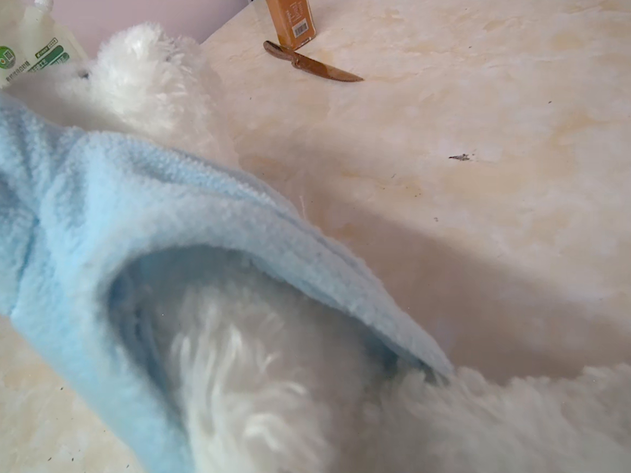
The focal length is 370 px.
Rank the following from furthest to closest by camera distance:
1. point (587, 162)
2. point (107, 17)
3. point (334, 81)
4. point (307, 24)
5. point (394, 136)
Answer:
point (107, 17), point (307, 24), point (334, 81), point (394, 136), point (587, 162)

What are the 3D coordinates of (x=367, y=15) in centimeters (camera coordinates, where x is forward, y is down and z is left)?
(49.6, -27.5, -6.5)

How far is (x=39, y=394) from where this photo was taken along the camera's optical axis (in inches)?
10.59

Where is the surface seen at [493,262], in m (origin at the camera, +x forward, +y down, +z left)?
(0.242, 0.014, -0.104)

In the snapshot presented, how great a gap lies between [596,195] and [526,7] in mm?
241

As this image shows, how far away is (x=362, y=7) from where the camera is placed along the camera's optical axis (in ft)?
1.69

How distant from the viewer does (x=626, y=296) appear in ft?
0.70

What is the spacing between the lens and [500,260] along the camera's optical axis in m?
0.24

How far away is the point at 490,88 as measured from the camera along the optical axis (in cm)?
33.8

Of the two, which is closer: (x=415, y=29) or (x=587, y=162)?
(x=587, y=162)

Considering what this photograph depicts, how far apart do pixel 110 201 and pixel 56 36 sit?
544 millimetres

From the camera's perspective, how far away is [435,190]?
28.7 cm

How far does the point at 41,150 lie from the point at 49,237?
0.02 meters

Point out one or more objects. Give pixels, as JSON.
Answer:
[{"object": "teddy bear", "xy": [539, 451]}]

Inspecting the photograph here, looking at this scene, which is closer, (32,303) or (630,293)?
(32,303)

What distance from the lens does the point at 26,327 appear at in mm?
79

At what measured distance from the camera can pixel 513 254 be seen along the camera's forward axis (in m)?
0.24

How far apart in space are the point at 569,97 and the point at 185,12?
638 millimetres
